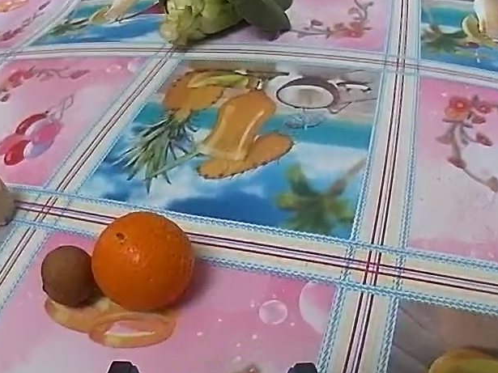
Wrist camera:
Width of the orange at (140, 252) please.
=> 1.4 inches
How far does the brown fruit at (69, 267) lie from the point of view of this shot?
=> 6.8 inches
How far away does the orange at (140, 252) sit from the point where this was shot?
=> 6.3 inches
Measure the brown fruit at (69, 267) to the orange at (140, 252), straight line.
=> 1.2 inches
